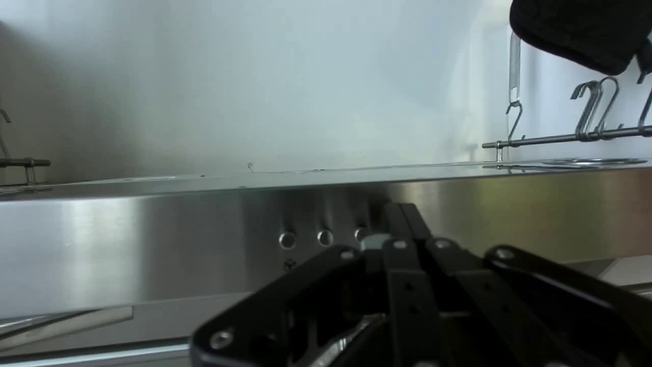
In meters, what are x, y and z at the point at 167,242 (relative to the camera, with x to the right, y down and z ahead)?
(-0.072, 0.026, 0.167)

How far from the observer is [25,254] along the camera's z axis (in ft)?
0.511

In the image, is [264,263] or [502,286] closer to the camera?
[502,286]

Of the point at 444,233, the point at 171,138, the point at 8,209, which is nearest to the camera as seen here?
the point at 8,209

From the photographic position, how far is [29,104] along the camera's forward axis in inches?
23.48

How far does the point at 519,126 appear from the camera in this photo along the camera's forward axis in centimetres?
62.0

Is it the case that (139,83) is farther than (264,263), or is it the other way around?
(139,83)

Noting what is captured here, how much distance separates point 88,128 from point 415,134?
21.84 inches

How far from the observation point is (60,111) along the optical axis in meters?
0.603

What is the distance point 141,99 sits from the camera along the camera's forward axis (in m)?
0.618

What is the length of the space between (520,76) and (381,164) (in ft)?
0.881

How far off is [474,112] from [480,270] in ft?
2.129

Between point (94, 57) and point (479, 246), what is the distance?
2.162ft

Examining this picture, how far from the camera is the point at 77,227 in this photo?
0.522 ft

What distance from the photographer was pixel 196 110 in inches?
24.84

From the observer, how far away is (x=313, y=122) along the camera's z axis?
0.659 m

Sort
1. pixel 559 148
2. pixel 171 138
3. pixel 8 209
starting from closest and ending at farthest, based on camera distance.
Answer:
pixel 8 209, pixel 559 148, pixel 171 138

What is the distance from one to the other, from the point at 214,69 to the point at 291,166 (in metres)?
0.209

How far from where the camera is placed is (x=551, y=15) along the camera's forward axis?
395 millimetres

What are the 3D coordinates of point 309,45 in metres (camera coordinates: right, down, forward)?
(-0.034, -0.244, 0.652)

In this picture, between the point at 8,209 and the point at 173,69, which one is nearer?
the point at 8,209

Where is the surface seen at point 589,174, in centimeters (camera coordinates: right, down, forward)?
(14.1, -0.6, 20.2)

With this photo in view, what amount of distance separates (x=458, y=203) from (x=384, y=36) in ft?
1.810
